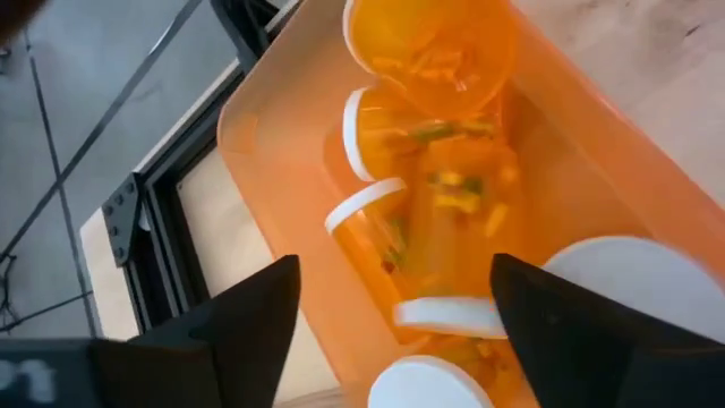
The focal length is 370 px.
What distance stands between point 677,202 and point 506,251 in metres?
0.07

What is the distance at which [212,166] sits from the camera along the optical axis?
284mm

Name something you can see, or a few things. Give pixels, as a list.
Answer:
- basket (261, 147)

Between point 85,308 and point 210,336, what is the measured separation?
2718mm

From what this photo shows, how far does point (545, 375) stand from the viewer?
0.08 meters

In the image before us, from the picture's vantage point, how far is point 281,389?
9.77 inches

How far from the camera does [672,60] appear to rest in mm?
140

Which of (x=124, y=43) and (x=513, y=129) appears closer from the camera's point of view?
(x=513, y=129)

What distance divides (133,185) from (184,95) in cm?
177.2

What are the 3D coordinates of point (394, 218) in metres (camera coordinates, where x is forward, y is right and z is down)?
(0.155, 0.013, 0.004)

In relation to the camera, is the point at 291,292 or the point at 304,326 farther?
the point at 304,326

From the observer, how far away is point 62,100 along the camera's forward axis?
2.59 meters

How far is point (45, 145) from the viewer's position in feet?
9.04

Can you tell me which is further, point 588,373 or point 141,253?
point 141,253

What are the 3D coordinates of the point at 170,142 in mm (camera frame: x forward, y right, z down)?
(283, -151, -51)

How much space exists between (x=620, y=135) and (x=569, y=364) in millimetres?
117

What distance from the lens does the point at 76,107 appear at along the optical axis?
2.48 meters

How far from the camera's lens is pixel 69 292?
8.219 feet
